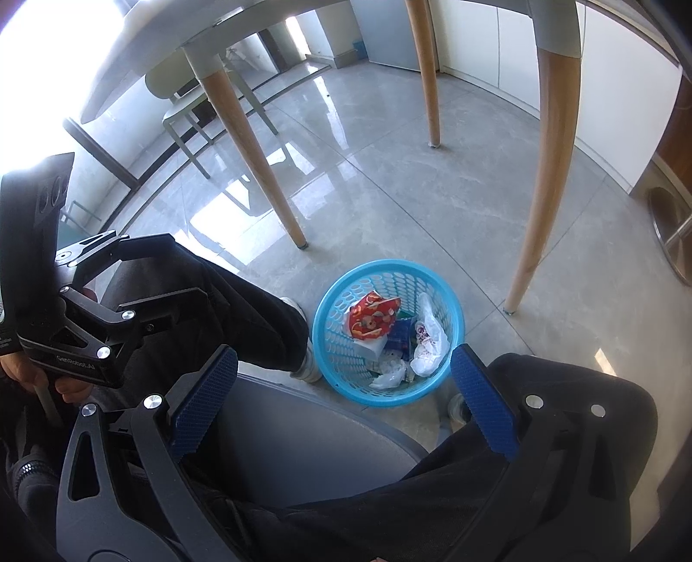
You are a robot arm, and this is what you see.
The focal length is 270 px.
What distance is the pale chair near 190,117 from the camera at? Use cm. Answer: Approximately 125.8 cm
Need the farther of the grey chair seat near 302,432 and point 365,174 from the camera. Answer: Point 365,174
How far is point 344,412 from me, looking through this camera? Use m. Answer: Approximately 0.236 m
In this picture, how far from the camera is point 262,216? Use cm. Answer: Approximately 102.3 cm
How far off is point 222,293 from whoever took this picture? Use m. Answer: Approximately 0.392 m
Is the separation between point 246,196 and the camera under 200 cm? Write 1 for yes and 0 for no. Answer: 1
